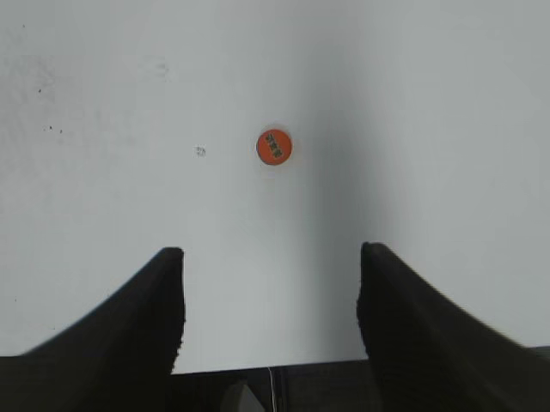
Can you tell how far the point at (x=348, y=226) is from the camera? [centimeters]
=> 35cm.
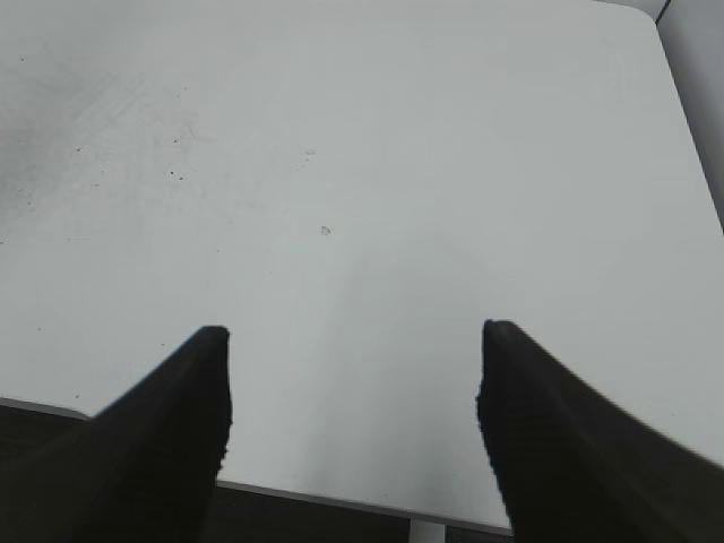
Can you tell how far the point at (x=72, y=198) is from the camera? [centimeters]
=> 41cm.
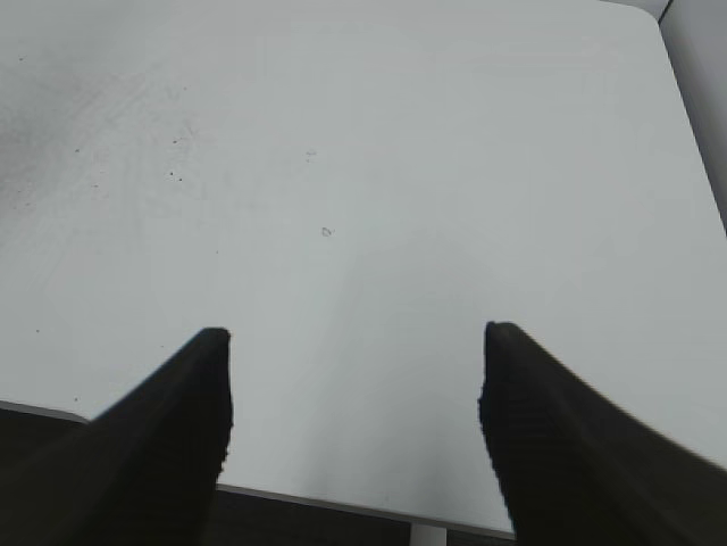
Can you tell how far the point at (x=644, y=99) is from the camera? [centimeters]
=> 54cm.
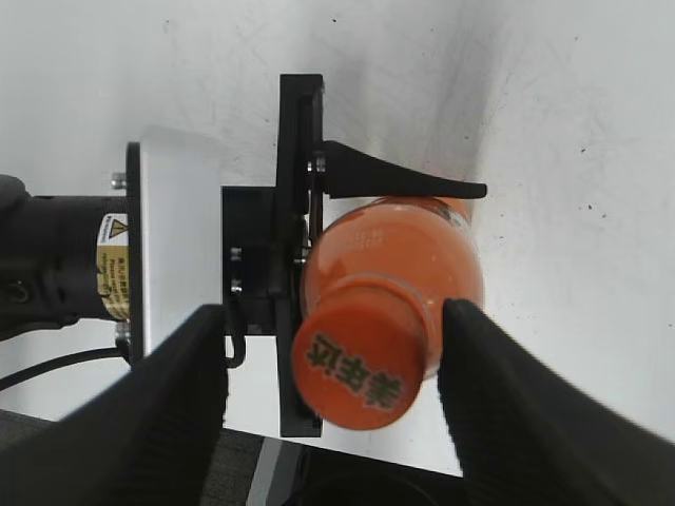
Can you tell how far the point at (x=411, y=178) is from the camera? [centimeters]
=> 21cm.
